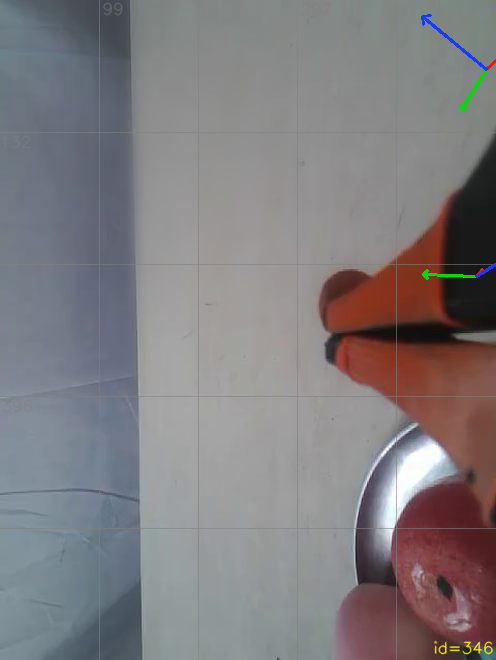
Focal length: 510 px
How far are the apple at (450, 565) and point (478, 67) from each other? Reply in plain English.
The real-world distance between the apple at (450, 565) and point (478, 67) is approximately 25.5 cm.

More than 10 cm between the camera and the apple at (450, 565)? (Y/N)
Y.

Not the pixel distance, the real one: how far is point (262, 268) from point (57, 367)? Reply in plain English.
The direct distance between point (262, 268) and point (57, 367) works out to 46.1 cm.

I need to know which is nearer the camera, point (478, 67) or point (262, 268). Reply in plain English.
Comparing point (478, 67) with point (262, 268), the nearer to the camera is point (478, 67).

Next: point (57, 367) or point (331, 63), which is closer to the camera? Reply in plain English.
Depth-wise, of point (57, 367) and point (331, 63), the nearer is point (331, 63).

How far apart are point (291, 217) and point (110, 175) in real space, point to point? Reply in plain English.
Point (110, 175) lies at a distance from point (291, 217) of about 45.5 cm.

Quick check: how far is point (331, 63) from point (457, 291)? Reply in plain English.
Taking depth into account, point (331, 63) and point (457, 291) are 34.5 cm apart.

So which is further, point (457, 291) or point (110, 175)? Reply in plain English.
Between point (457, 291) and point (110, 175), the greater distance from the camera belongs to point (110, 175).

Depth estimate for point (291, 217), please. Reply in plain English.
Along the camera's viewing axis, point (291, 217) is 40.8 cm out.

